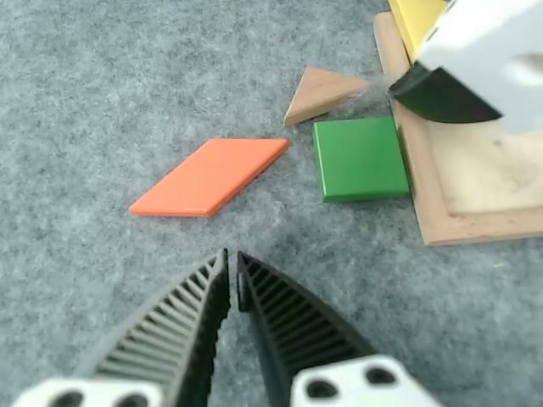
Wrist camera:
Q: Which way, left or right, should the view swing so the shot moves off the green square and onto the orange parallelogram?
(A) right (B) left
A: (B) left
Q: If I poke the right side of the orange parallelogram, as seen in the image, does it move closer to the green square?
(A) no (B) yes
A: (A) no
